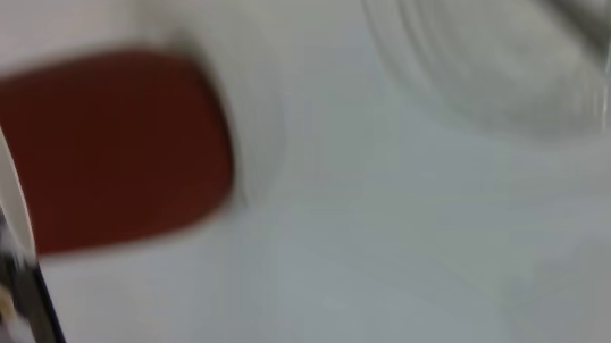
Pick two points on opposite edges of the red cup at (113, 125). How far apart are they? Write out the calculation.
Physical span ≈ 8.1 cm
Opposite edges: (95, 54), (143, 239)
Span in pixels = √((143 − 95)² + (239 − 54)²) = 191 px
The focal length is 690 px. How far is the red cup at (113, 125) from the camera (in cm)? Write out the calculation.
Distance = focal length × physical span ÷ span in pixels = 690 × 8.1 ÷ 191 = 29.3 cm
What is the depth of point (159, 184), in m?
0.29
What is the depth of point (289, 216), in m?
0.29
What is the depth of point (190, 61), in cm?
31.6
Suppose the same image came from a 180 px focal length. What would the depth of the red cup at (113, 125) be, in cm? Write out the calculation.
Distance = focal length × physical span ÷ span in pixels = 180 × 8.1 ÷ 191 = 7.6 cm
